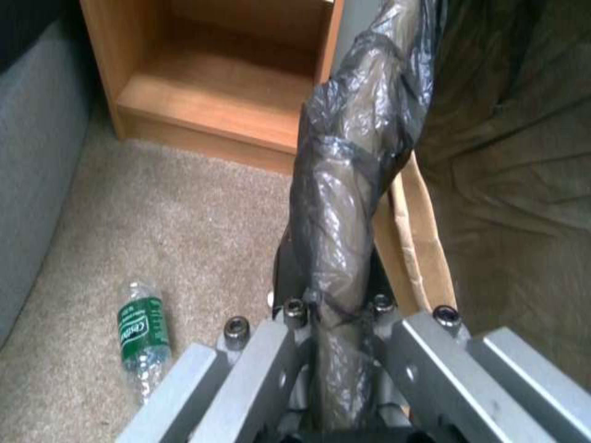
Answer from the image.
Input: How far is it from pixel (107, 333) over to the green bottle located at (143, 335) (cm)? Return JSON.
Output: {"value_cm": 9.5}
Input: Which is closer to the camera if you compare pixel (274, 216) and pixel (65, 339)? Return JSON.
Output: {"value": "pixel (65, 339)"}
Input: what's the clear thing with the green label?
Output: a plastic bottle
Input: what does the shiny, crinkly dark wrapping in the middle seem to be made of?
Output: thin plastic
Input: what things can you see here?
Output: a bottle, a wooden shelf, carpet, gripper parts, a dark bag-like wrap
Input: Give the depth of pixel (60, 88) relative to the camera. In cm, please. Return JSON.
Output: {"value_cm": 52.8}
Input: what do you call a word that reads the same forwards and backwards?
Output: it's called a palindrome, like 'level'.
